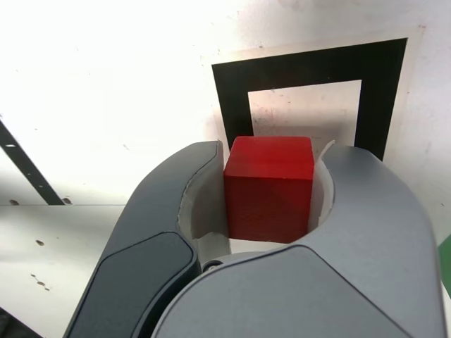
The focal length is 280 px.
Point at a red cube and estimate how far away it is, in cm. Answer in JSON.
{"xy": [269, 186], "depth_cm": 11.1}
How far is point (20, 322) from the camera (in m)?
0.522
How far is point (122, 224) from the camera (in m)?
0.079
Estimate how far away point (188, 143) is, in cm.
19.0
